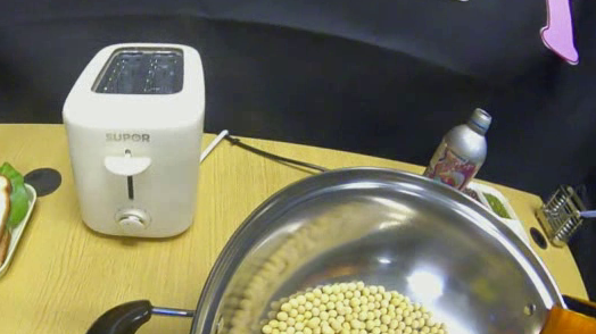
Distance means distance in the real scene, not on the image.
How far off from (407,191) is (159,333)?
0.773ft

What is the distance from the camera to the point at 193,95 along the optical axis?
307mm

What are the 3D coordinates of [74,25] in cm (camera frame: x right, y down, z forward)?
(-33.9, -29.7, 49.6)

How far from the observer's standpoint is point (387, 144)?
75.3 cm

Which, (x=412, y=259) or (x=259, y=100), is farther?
(x=259, y=100)

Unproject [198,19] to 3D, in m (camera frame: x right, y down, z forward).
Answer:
(-0.138, -0.284, 0.551)

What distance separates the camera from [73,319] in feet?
0.783

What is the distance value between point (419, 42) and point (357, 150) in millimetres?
285

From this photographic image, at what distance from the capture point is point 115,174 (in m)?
0.278

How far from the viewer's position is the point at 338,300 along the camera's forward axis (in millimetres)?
216

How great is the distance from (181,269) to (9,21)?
0.566 meters

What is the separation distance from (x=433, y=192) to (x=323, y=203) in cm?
8.9

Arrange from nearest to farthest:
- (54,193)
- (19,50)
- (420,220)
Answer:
(420,220)
(54,193)
(19,50)

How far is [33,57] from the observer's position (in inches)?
19.58

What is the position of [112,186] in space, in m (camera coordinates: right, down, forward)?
(-0.160, 0.016, 0.285)

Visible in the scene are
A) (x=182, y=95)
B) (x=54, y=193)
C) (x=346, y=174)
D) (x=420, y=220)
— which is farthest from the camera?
(x=54, y=193)

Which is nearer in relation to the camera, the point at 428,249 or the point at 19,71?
the point at 428,249

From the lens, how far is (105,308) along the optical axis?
0.855 feet

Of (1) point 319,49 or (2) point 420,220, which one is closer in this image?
(2) point 420,220

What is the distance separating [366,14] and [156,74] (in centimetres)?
41.5

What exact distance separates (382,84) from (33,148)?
602mm

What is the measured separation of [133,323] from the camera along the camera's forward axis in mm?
112

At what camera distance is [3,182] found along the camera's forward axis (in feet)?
0.953
